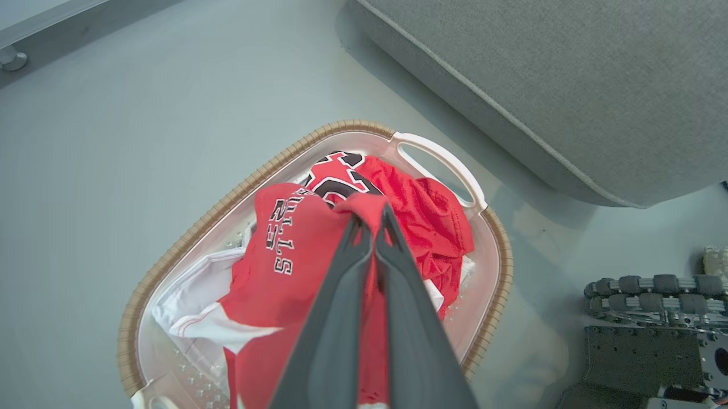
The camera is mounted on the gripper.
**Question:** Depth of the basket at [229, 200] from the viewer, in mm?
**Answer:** Roughly 224 millimeters

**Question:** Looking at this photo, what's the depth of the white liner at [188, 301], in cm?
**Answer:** Roughly 22.1 centimeters

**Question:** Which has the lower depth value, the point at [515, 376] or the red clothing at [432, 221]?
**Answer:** The red clothing at [432, 221]

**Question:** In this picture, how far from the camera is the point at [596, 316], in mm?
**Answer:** Roughly 383 millimeters

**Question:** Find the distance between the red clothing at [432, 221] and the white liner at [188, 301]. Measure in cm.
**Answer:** Roughly 22.7 centimeters

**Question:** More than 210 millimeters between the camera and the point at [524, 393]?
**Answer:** Yep

